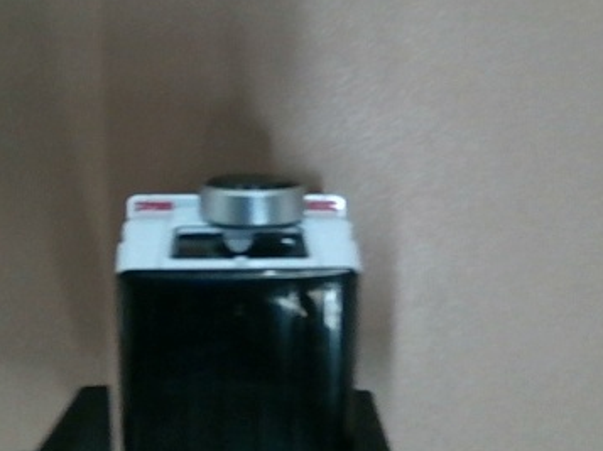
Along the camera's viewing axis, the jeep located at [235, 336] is 12 centimetres out.
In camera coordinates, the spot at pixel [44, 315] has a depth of 16 centimetres.
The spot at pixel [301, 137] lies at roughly 16 centimetres from the camera.
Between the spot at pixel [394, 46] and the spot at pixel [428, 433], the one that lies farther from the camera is the spot at pixel [428, 433].
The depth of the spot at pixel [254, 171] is 16 centimetres.
